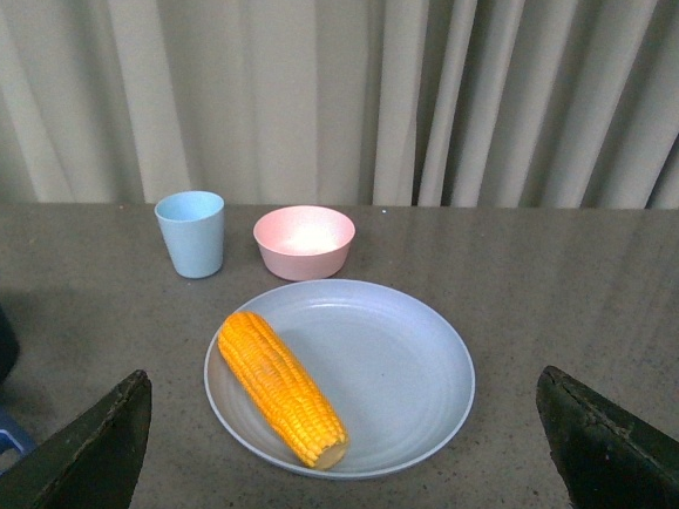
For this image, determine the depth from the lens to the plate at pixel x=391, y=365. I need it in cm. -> ~42.5 centimeters
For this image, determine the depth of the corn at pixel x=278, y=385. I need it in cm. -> ~34.5 centimeters
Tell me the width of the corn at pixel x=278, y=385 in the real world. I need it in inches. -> ~1.8 inches
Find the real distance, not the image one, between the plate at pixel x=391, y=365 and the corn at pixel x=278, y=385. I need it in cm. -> ~12.6 centimeters
